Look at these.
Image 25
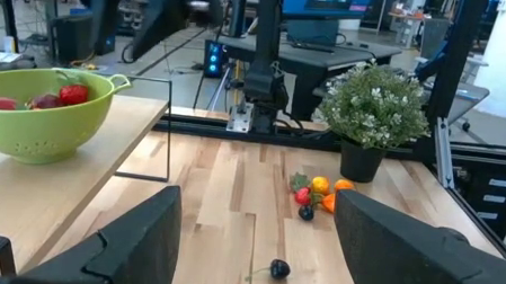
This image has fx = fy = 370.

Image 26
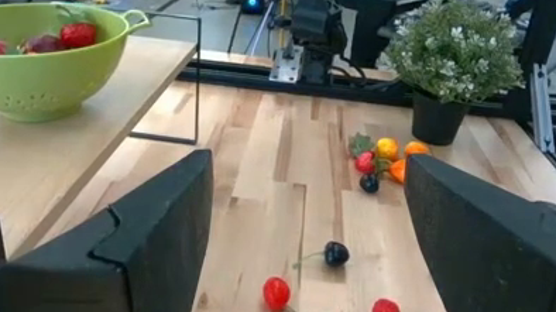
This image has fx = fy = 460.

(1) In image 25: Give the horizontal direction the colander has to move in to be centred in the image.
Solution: Right
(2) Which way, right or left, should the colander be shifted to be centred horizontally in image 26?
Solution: Right
